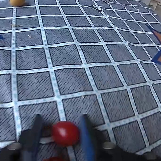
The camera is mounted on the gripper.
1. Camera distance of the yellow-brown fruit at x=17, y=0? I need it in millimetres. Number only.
210
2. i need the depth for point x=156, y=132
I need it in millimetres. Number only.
148
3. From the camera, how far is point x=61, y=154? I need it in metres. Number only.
0.112
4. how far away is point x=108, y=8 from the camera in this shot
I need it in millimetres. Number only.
293
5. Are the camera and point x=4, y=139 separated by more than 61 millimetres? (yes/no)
yes
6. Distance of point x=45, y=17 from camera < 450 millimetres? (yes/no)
yes
